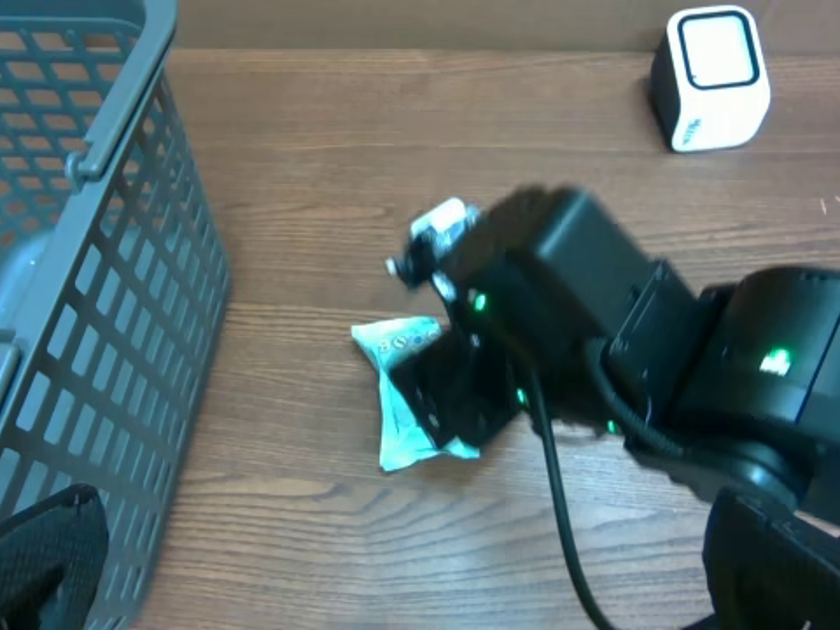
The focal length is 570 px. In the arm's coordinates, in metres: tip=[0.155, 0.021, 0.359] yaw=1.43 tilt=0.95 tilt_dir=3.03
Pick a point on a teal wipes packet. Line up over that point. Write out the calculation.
Teal wipes packet: at (391, 338)
Spot straight below the gripper: (411, 600)
Error right in the image ≈ -0.016 m
Error up in the image ≈ 0.209 m
Image right, in the arm's axes = (cos(yaw), sin(yaw)) = (cos(1.43), sin(1.43)) = (0.140, 0.990)
Image up, in the arm's axes = (-sin(yaw), cos(yaw)) = (-0.990, 0.140)
Move = error right × image right + error up × image up = -0.016 × (0.140, 0.990) + 0.209 × (-0.990, 0.140) = (-0.209, 0.013) m
New position = tip + move = (0.155, 0.021) + (-0.209, 0.013) = (-0.054, 0.034) m
Distance to move = √((-0.209)² + 0.013²) = 0.209 m
Already lined up (within 0.02 m)? 0.209 ≥ 0.02, so no
